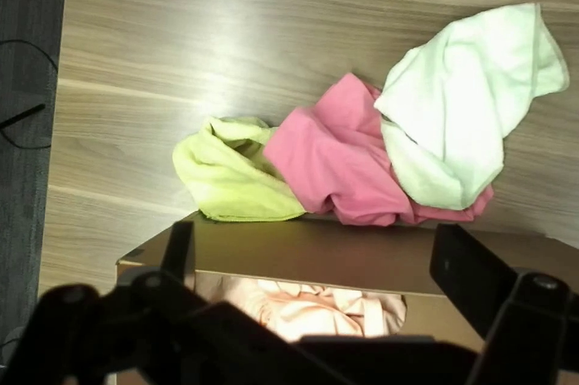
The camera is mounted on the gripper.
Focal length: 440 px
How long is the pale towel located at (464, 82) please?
Around 9.6 inches.
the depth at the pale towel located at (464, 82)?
Around 20.2 inches.
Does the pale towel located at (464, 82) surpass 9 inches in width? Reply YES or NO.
NO.
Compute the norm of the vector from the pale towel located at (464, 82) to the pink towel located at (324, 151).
Around 7.2 inches.
